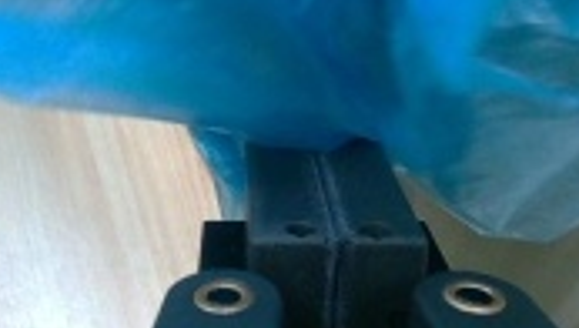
So how much further back is the surface at column 102, row 272 than the surface at column 222, row 256, then in cm? Reply in plain English.
Roughly 17.4 cm farther from the camera.
Along the viewing direction, how far away is the surface at column 256, row 88 in cm? Reply in plain English.
The camera is 8.8 cm from the surface at column 256, row 88.
Find the depth of the surface at column 436, row 279. Measure in cm. Reply in plain English.
It's about 7.5 cm away.
Estimate, in the real 3D scene, the distance from the surface at column 376, row 105 to the surface at column 373, row 289. Measure in cm. Reply in plain English.
About 2.5 cm, straight-line.
Judging from the image, how far is the surface at column 222, row 256 from the surface at column 102, row 272 in cm? Reply in plain English.
approx 18.6 cm
What is the distance between the camera and the surface at column 376, row 105 in cm? Reply in plain English.
9.2 cm, roughly.
